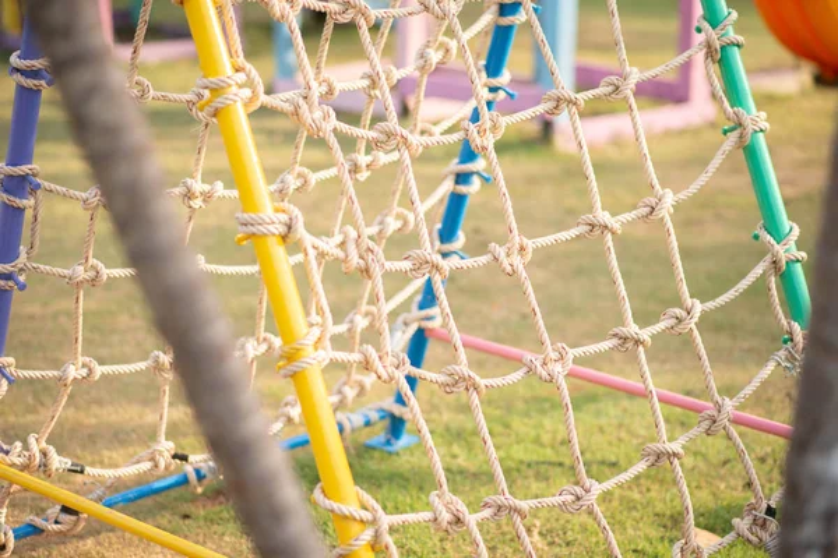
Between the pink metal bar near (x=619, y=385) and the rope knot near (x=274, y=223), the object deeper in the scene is the pink metal bar.
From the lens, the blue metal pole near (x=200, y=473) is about 3.61 metres away.
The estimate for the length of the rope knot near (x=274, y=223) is 0.12 metres.
